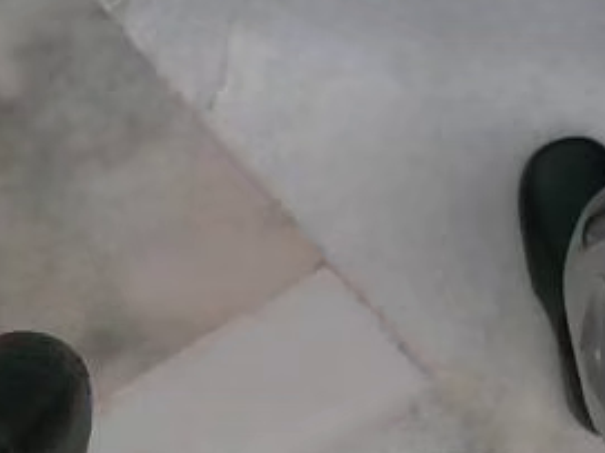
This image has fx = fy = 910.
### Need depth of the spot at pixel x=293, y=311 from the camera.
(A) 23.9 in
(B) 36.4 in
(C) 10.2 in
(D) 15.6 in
A

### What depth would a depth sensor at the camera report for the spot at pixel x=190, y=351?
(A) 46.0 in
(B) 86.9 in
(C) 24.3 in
C

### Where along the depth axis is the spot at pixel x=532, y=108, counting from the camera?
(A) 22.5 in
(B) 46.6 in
A

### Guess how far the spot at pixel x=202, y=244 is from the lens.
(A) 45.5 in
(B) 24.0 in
B

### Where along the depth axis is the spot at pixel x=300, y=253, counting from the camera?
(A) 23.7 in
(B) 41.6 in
A

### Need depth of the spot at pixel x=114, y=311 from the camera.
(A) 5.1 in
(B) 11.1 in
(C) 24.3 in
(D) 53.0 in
C

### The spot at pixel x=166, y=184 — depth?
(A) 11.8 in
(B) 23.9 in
B

